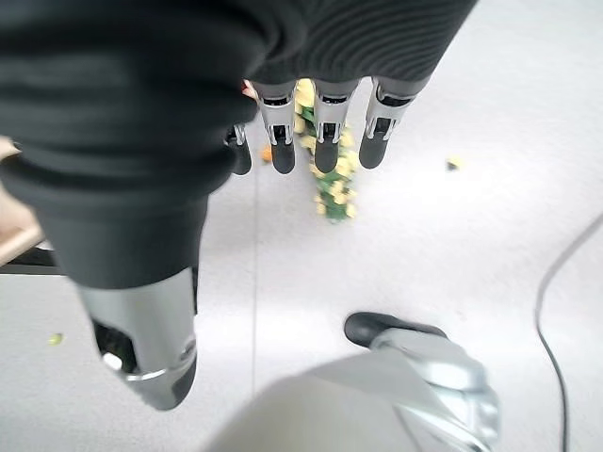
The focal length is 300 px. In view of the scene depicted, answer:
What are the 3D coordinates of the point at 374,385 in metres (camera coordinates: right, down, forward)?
(0.075, 0.125, 0.257)

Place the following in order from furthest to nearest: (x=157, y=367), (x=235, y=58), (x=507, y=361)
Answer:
(x=507, y=361)
(x=157, y=367)
(x=235, y=58)

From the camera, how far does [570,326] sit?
1.784 ft

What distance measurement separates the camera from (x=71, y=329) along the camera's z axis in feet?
2.357

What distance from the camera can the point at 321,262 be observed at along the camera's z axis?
2.011 feet

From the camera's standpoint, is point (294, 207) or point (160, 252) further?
point (294, 207)

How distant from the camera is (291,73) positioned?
0.287 ft

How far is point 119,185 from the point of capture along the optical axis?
54 millimetres

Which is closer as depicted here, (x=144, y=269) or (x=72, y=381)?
(x=144, y=269)

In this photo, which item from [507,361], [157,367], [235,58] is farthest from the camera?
[507,361]

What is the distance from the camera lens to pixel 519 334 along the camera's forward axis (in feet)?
1.822

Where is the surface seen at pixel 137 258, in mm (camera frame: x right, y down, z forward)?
(-32, 4, 64)

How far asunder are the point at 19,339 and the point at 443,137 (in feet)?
3.562

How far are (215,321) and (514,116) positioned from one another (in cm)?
73.2

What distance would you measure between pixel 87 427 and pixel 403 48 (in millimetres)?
955

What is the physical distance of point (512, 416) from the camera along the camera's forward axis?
549mm

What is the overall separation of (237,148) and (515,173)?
61.1cm

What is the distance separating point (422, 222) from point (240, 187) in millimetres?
379

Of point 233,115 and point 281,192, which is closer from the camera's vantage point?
point 233,115

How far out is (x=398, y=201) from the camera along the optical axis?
594 mm

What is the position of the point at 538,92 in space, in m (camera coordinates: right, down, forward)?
(0.487, -0.286, 0.573)

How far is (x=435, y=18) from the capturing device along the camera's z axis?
0.068m

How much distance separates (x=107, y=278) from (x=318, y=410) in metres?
0.204
